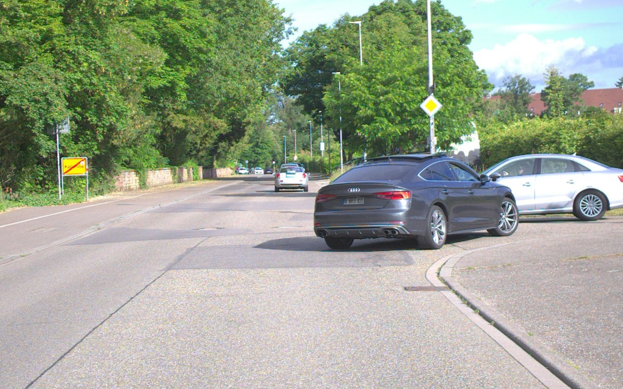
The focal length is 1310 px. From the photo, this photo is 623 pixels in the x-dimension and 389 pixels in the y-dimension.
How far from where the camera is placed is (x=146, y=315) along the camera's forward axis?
1265 cm

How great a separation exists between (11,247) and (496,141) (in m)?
37.8

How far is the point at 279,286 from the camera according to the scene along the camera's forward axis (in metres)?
15.3

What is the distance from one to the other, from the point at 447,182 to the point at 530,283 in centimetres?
480

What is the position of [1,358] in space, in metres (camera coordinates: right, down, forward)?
(-2.48, 1.31, 10.47)

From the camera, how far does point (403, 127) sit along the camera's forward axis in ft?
170

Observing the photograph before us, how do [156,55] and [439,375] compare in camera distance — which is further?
[156,55]

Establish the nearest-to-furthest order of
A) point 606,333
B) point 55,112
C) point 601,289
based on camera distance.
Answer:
point 606,333
point 601,289
point 55,112

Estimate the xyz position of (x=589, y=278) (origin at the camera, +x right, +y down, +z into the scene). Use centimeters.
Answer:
(315, 95, 1487)

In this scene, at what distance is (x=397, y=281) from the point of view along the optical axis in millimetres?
16130

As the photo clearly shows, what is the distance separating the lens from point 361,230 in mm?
18935

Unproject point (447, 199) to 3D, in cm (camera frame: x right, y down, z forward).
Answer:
(200, 8, 1927)

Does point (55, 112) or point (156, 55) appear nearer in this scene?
point (55, 112)

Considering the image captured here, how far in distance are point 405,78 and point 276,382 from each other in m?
44.2

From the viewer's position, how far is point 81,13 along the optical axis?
5337cm

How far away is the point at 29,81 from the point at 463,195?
2822cm

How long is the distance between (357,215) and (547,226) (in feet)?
20.7

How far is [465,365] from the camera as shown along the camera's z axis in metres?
9.66

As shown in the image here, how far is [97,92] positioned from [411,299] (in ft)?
134

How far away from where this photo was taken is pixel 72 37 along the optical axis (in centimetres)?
5137

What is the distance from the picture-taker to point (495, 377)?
355 inches

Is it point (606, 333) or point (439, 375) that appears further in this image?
point (606, 333)

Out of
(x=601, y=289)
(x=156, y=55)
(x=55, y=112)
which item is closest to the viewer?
(x=601, y=289)
